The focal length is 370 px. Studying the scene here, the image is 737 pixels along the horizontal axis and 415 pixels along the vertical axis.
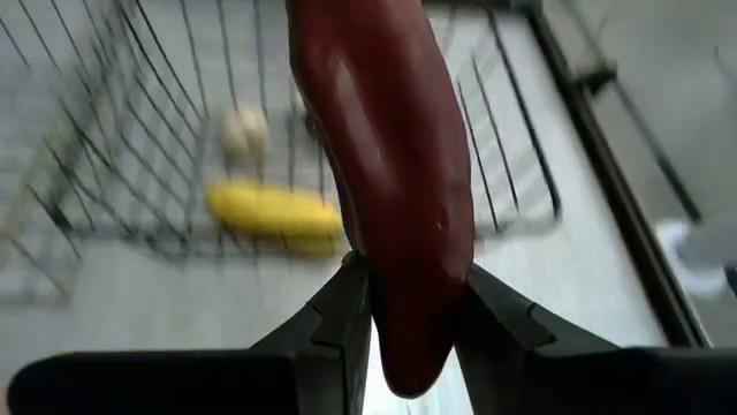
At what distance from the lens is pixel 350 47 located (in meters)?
0.085

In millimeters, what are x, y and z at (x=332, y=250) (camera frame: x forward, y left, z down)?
(334, 36, 36)

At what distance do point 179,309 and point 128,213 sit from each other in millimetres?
101

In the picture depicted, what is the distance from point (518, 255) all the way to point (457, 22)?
15.04 inches

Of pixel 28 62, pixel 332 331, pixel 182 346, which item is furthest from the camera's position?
pixel 28 62

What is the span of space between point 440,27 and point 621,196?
0.333 m

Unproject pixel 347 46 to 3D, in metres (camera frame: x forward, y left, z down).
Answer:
(0.085, 0.006, -0.037)

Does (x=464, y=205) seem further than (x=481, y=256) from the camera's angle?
No

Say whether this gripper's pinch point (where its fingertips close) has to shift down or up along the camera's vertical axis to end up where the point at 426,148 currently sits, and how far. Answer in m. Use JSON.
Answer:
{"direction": "up", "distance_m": 0.033}

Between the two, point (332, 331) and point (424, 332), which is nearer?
point (332, 331)

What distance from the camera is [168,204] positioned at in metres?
0.333

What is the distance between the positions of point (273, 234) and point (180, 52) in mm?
275

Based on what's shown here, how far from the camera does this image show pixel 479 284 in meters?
0.085

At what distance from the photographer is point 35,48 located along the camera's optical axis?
401 millimetres

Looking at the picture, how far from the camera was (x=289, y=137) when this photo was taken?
0.389 meters

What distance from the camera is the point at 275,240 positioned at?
332mm

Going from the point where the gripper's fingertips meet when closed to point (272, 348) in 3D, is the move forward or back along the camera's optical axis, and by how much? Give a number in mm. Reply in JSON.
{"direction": "back", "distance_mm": 51}

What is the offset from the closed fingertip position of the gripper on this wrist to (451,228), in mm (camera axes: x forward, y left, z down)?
(-22, -8, -14)

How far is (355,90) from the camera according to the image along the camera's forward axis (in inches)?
3.40

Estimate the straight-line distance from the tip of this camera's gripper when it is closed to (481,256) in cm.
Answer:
27.2

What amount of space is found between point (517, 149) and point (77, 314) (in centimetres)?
44.8

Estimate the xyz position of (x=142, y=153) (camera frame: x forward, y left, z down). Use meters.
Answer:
(0.358, 0.222, -0.054)

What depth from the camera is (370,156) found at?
88 mm

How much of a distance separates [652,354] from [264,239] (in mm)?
320

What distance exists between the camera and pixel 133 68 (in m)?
0.413

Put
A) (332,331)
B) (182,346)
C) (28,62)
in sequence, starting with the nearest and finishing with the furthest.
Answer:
(332,331), (182,346), (28,62)

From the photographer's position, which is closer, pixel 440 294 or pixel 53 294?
pixel 440 294
